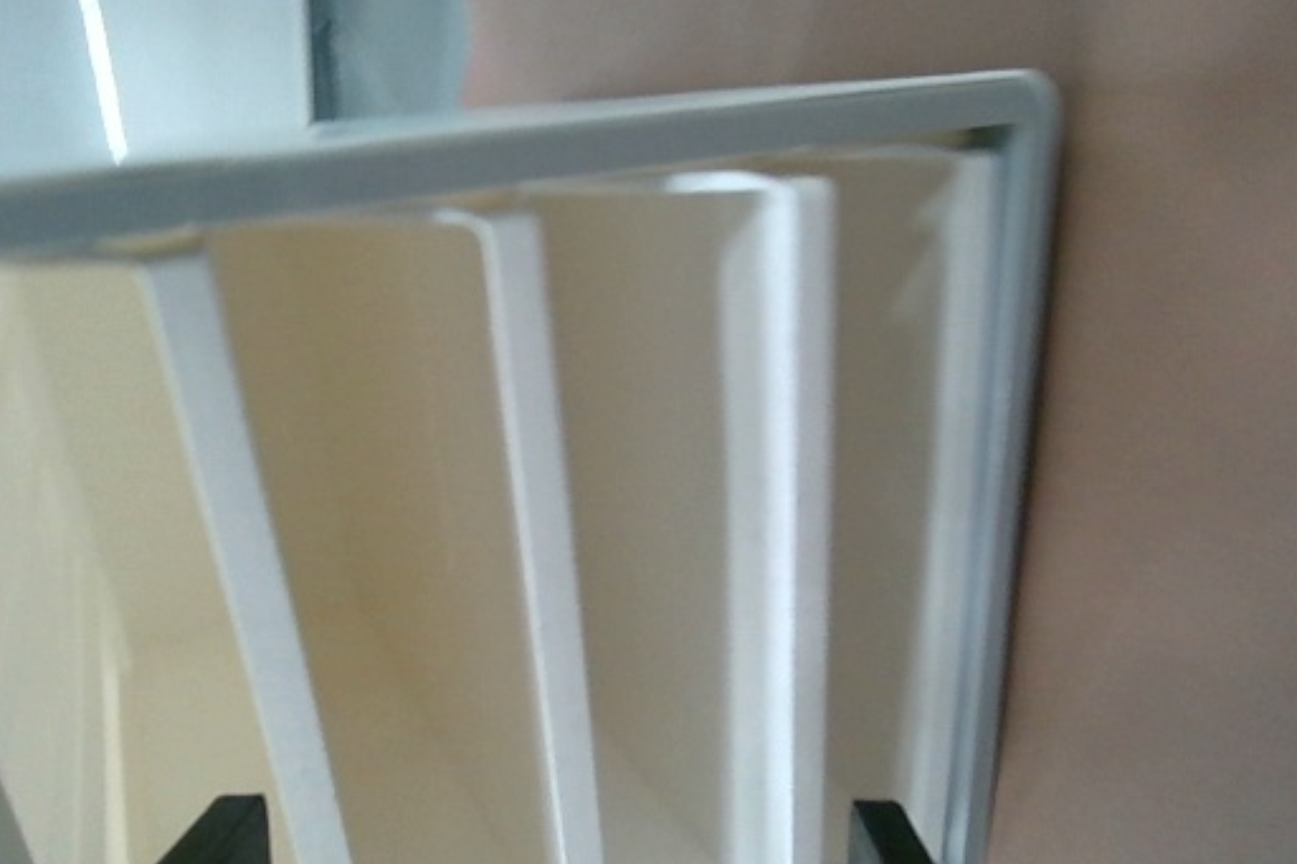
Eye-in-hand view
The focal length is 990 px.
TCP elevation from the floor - 19cm
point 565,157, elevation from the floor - 15cm
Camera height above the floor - 24cm
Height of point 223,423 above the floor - 22cm
